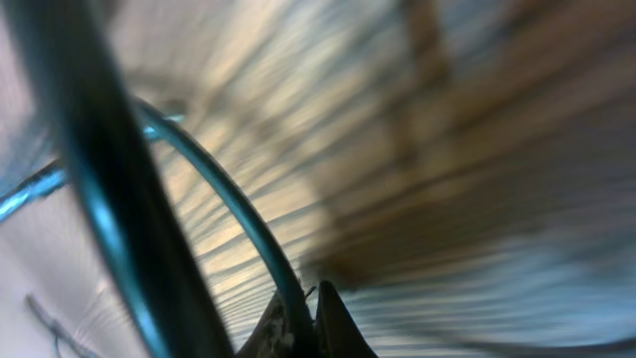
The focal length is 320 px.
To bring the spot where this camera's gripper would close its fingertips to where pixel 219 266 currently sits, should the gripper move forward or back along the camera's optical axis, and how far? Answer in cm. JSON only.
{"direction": "forward", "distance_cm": 2.8}

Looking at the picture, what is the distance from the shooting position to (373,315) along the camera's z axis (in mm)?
94

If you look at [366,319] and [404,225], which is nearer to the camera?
[404,225]

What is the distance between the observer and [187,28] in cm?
7.1

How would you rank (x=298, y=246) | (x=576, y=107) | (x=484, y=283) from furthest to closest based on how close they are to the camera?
(x=298, y=246), (x=484, y=283), (x=576, y=107)

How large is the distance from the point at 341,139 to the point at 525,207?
0.036 metres

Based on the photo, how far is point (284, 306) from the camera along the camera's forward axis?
0.243 ft

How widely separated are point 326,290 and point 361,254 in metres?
0.013

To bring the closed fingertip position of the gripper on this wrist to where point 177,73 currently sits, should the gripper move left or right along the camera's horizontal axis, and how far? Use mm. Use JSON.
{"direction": "left", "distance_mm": 34}

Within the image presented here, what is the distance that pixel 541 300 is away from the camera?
0.214ft

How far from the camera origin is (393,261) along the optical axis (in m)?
0.079

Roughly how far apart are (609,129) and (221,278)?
124 mm

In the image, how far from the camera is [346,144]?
6.8cm

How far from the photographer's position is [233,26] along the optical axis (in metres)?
0.066

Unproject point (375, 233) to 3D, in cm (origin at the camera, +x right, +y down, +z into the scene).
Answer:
(1.4, 1.3, 7.7)

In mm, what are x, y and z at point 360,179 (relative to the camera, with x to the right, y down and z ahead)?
(10, 0, 71)

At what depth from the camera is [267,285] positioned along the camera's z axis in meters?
0.114

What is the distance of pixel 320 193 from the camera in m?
0.078

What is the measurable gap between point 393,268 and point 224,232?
5.8 cm

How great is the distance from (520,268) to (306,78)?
57mm

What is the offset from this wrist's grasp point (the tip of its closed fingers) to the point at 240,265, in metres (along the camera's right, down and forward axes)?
(-0.026, -0.004, 0.020)

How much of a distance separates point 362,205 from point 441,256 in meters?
0.021

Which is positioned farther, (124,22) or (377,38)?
(124,22)

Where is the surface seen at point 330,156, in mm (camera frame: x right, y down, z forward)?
(3, -5, 71)

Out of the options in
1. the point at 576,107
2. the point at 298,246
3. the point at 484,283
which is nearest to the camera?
the point at 576,107

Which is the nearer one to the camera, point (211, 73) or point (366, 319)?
point (211, 73)

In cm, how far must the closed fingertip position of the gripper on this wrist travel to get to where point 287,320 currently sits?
2.8
